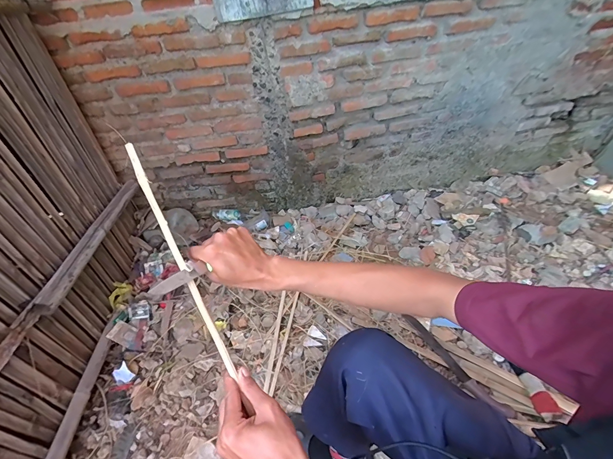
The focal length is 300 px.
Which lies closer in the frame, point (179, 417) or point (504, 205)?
point (179, 417)

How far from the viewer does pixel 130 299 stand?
1.290 m

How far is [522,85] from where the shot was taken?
5.339 feet

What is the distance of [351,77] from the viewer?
140.4 centimetres

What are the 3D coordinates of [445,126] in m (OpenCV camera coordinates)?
(0.759, -0.564, 1.656)

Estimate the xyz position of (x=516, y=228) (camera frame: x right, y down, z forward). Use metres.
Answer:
(1.071, -0.004, 1.546)

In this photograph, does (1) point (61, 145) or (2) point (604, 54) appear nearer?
(1) point (61, 145)

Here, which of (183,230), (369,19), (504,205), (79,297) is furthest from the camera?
(504,205)

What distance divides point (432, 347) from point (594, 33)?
1832 millimetres

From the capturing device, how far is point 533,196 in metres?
1.784

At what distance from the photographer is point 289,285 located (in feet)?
1.542

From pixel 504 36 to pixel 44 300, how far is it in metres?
2.145

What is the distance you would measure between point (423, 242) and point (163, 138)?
138.0 centimetres

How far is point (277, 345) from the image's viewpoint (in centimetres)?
113.1

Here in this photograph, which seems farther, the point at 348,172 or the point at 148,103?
the point at 348,172

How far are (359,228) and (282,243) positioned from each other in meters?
0.431

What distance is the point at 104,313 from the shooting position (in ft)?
3.984

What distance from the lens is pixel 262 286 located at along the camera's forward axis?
18.43 inches

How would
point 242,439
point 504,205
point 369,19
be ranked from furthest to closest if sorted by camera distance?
point 504,205
point 369,19
point 242,439

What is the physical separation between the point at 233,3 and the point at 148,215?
105.7cm

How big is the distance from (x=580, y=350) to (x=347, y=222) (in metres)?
1.409

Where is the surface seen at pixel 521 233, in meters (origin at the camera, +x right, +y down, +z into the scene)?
(1.063, 0.020, 1.501)

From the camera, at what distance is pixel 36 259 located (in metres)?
0.959
